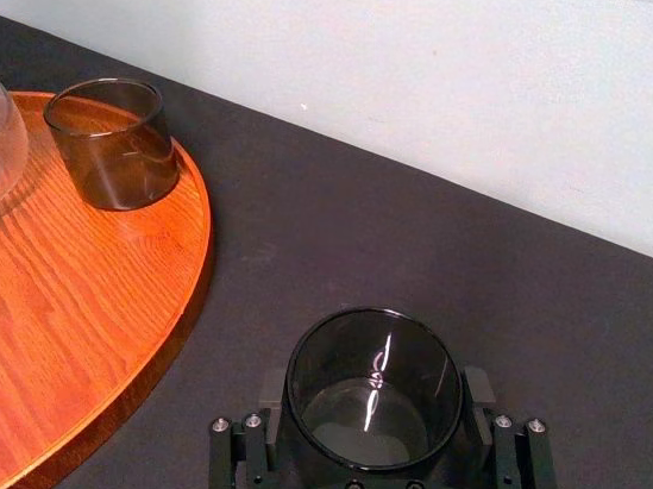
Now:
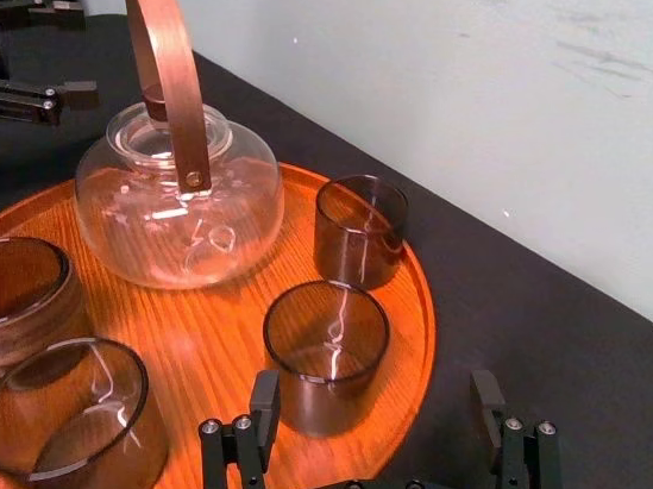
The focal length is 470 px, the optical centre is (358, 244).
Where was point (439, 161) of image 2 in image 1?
[223, 62]
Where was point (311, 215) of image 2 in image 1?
hidden
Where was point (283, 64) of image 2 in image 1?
out of view
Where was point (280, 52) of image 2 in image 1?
out of view
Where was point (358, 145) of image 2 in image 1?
[142, 65]
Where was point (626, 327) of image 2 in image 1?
[424, 190]
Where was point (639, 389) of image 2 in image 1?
[434, 243]
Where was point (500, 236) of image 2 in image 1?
[297, 128]
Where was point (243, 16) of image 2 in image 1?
out of view
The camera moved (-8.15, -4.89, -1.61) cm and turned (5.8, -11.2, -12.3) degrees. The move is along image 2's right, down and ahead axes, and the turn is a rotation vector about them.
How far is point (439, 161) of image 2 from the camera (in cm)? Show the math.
Same point in image 1: (223, 62)
Lens distortion: small
Without the rotation = (223, 62) rotated by (-5.8, 11.2, 12.3) degrees = (354, 105)
Shift in x = 354 − 439 = -85 px
Pixels from centre = 354 − 358 = -4 px
Depth = (focal length × move right − pixels from centre × move ahead) ÷ shift = (470 × (-8.15) − (-4) × (-1.61)) ÷ (-85) = (-3830.5 − 6.44) ÷ (-85) = -3836.94 ÷ (-85) = 45.1 cm
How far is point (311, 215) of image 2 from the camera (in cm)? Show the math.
Same point in image 1: hidden, so can't triangulate
Depth ≈ 40.3 cm
